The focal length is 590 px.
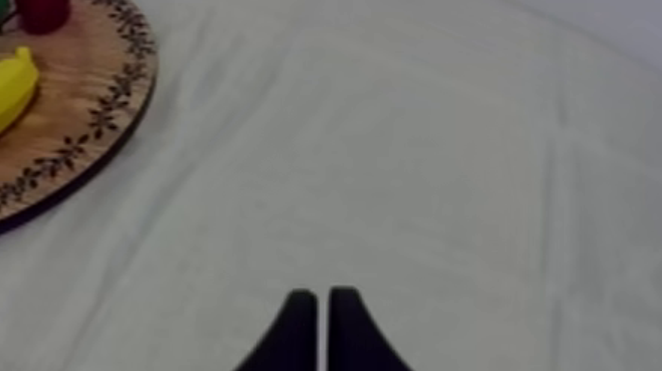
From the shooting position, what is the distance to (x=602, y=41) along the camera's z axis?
0.588m

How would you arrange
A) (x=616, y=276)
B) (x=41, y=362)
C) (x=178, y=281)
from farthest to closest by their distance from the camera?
1. (x=616, y=276)
2. (x=178, y=281)
3. (x=41, y=362)

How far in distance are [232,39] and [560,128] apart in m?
0.279

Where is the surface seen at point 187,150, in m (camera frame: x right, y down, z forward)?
(-0.092, -0.023, 0.369)

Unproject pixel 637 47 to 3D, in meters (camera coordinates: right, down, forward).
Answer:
(0.343, -0.158, 0.583)

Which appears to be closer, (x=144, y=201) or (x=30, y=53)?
(x=144, y=201)

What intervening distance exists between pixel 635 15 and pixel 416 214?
0.402m

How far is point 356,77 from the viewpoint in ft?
1.487

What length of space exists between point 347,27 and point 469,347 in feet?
0.992

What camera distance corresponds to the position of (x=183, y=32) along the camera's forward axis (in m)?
0.451

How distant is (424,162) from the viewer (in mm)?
400

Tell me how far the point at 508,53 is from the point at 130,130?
353 millimetres

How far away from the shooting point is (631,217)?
15.98 inches

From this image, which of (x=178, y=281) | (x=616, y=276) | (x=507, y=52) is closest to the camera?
(x=178, y=281)

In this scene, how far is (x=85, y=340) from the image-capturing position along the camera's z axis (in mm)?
266

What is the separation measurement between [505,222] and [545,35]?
0.932 ft

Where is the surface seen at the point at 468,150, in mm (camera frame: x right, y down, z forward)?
(100, -26, 419)

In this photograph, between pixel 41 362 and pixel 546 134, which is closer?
pixel 41 362

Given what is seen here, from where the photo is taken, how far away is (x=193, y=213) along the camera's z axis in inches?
13.20

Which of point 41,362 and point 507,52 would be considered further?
point 507,52

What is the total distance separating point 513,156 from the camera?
0.426 meters

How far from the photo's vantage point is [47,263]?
0.952ft

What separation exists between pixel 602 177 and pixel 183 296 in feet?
1.082
